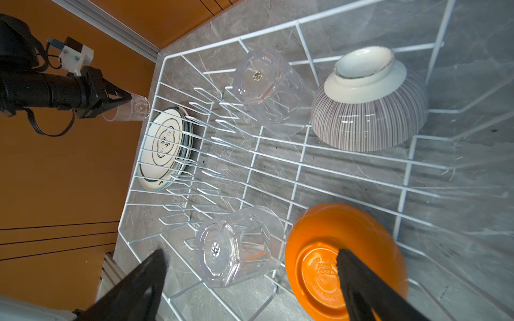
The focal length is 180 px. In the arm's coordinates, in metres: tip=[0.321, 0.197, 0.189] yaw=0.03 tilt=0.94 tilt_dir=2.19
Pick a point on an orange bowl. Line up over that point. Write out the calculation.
Orange bowl: at (332, 226)
Spot straight below the gripper: (312, 235)
Gap right in the picture ≈ 0.018 m
Gap up in the picture ≈ 0.008 m
Picture right, in the arm's axes = (cos(yaw), sin(yaw)) = (cos(0.03), sin(0.03)) = (1.000, 0.030)
Picture up, in the arm's axes = (-sin(yaw), cos(yaw)) = (-0.030, 1.000)
Move = gap right × picture right + gap up × picture up = 0.018 × (1.000, 0.030) + 0.008 × (-0.030, 1.000) = (0.018, 0.009) m
Target = tip + move = (0.321, 0.197) + (0.018, 0.009) = (0.339, 0.206) m
Length of the move = √(0.018² + 0.009²) = 0.02012 m
Lined up to begin with (within 0.02 m)? 0.02012 ≥ 0.02, so no
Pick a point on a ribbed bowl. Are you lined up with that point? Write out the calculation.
Ribbed bowl: at (370, 126)
Spot straight below the gripper: (312, 235)
Gap right in the picture ≈ 0.061 m
Gap up in the picture ≈ 0.091 m
Picture right, in the arm's axes = (cos(yaw), sin(yaw)) = (cos(0.03), sin(0.03)) = (1.000, 0.030)
Picture up, in the arm's axes = (-sin(yaw), cos(yaw)) = (-0.030, 1.000)
Move = gap right × picture right + gap up × picture up = 0.061 × (1.000, 0.030) + 0.091 × (-0.030, 1.000) = (0.058, 0.093) m
Target = tip + move = (0.321, 0.197) + (0.058, 0.093) = (0.379, 0.290) m
Length of the move = √(0.058² + 0.093²) = 0.110 m
Lined up (within 0.02 m)? 0.110 ≥ 0.02, so no
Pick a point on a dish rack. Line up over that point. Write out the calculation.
Dish rack: at (206, 193)
Spot straight below the gripper: (312, 235)
Gap right in the picture ≈ -0.239 m
Gap up in the picture ≈ 0.053 m
Picture right, in the arm's axes = (cos(yaw), sin(yaw)) = (cos(0.03), sin(0.03)) = (1.000, 0.030)
Picture up, in the arm's axes = (-sin(yaw), cos(yaw)) = (-0.030, 1.000)
Move = gap right × picture right + gap up × picture up = -0.239 × (1.000, 0.030) + 0.053 × (-0.030, 1.000) = (-0.241, 0.046) m
Target = tip + move = (0.321, 0.197) + (-0.241, 0.046) = (0.080, 0.243) m
Length of the move = √((-0.241)² + 0.046²) = 0.245 m
Lined up to begin with (within 0.02 m)? 0.245 ≥ 0.02, so no
